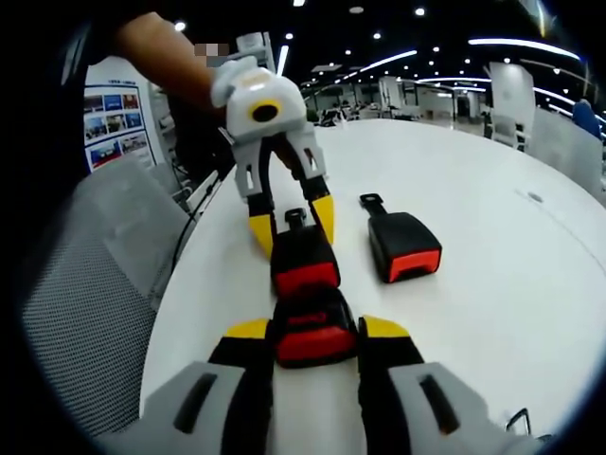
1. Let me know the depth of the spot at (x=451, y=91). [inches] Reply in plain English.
From the lens, the spot at (x=451, y=91) is about 136.1 inches away.
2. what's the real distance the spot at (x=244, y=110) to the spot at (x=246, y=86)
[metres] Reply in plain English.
In the real scene, the spot at (x=244, y=110) and the spot at (x=246, y=86) are separated by 0.022 metres, point to point.
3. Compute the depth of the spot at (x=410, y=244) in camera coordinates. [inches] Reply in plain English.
Seen from the camera, the spot at (x=410, y=244) lies at a depth of 5.5 inches.
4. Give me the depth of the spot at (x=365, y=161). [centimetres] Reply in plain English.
From the viewpoint of this photo, the spot at (x=365, y=161) is 42.0 centimetres away.
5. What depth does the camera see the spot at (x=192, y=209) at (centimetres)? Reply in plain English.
The distance between the lens and the spot at (x=192, y=209) is 56.0 centimetres.
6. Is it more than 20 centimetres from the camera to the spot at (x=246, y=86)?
no
